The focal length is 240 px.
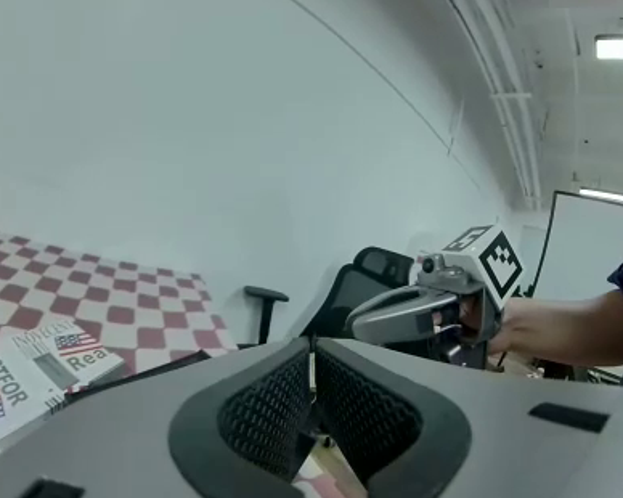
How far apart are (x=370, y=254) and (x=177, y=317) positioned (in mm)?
983

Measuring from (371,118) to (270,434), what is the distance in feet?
4.935

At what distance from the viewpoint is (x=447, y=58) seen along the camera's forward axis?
1555 millimetres

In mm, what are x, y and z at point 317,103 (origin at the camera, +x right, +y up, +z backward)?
(28, 712, -1056)

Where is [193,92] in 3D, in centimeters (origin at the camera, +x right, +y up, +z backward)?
(-45.7, 58.8, -75.3)

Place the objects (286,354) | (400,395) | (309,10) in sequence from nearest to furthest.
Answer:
(400,395) < (286,354) < (309,10)

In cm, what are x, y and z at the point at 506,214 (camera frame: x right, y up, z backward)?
(339.2, 50.8, -351.8)

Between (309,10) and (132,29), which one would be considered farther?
(309,10)

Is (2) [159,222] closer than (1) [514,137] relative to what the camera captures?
Yes

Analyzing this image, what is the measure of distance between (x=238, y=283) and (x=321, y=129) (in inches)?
33.60

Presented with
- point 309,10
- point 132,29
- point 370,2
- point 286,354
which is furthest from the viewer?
point 370,2

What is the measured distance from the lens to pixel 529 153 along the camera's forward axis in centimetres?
216.7

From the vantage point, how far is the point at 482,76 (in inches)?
79.03

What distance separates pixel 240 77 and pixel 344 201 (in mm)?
820

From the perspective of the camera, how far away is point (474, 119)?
6.754ft

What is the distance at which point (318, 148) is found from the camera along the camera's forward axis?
1.136m

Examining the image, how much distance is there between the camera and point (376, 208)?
4.891 feet

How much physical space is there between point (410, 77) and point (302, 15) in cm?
90.6

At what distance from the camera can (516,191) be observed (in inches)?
144.90

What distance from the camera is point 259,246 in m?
1.108

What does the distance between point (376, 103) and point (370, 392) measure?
1.544 meters

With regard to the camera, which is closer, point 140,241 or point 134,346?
point 134,346

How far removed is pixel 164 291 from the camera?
727 mm
